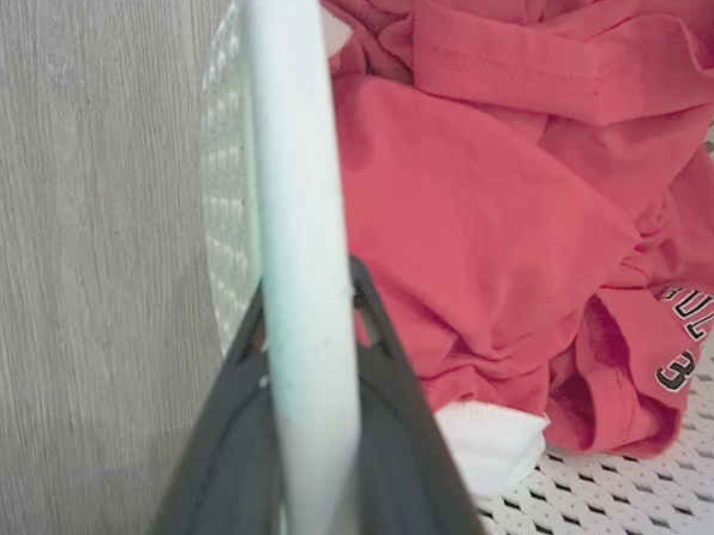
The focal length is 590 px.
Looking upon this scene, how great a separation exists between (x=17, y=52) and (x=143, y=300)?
0.646 feet

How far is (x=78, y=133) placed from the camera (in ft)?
1.31

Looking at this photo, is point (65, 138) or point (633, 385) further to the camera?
point (65, 138)

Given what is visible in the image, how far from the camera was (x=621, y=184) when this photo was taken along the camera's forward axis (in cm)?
22.9

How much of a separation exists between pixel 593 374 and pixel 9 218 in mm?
375

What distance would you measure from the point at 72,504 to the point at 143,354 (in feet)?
0.41

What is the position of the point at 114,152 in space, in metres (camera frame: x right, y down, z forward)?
(-0.177, -0.084, 0.411)

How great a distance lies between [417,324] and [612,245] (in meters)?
0.08

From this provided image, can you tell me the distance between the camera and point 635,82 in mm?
205

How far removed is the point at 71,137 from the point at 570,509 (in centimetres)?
37.4

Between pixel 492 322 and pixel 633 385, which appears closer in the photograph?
pixel 492 322

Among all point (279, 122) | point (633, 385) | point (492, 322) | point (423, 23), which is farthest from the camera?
point (633, 385)

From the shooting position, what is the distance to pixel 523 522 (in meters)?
0.23

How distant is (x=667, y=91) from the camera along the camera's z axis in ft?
0.68

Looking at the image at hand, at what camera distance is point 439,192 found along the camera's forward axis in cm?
19.6

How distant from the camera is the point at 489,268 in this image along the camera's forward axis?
20.2 centimetres

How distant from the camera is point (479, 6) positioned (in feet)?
0.63

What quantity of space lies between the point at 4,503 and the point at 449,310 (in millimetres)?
402

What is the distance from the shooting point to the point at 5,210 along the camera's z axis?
389mm

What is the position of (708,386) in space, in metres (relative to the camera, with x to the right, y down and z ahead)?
(0.158, 0.053, 0.275)

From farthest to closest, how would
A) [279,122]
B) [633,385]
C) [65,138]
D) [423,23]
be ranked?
[65,138] → [633,385] → [423,23] → [279,122]

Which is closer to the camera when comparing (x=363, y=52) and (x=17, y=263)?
(x=363, y=52)

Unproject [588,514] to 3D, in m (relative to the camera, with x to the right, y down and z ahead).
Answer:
(0.086, 0.091, 0.231)
